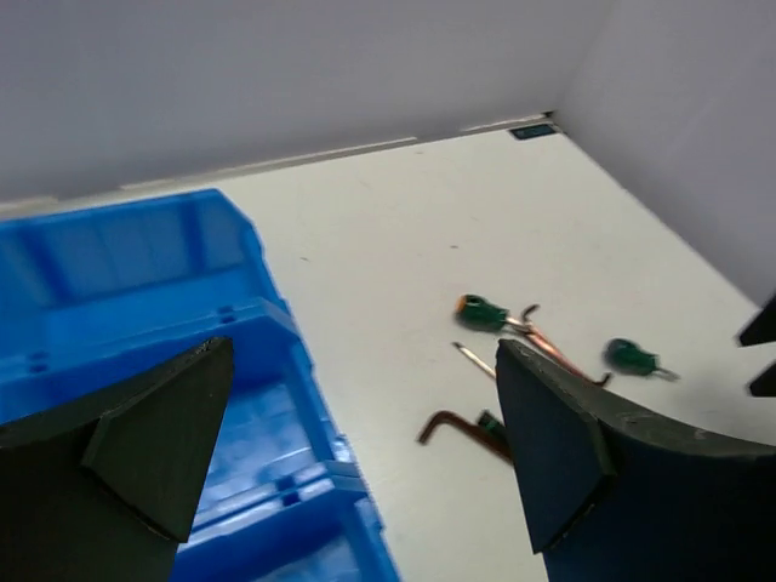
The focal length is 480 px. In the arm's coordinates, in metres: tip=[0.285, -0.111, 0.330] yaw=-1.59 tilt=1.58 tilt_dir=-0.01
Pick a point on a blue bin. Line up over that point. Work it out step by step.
Blue bin: at (112, 290)
Spot straight below the gripper: (291, 559)
Offset right in the picture ~ -0.220 m
Offset up in the picture ~ 0.238 m
Picture right, in the arm's axes = (cos(yaw), sin(yaw)) = (cos(-1.59), sin(-1.59)) = (-0.019, -1.000)
Picture up, in the arm's axes = (-sin(yaw), cos(yaw)) = (1.000, -0.019)
Move = offset right * picture right + offset up * picture up = -0.220 * (-0.019, -1.000) + 0.238 * (1.000, -0.019) = (0.242, 0.215) m
Target = tip + move = (0.285, -0.111) + (0.242, 0.215) = (0.527, 0.104) m
Length of the move = sqrt(0.242**2 + 0.215**2) = 0.324 m
Lined up before the move (within 0.02 m)? 0.324 >= 0.02, so no
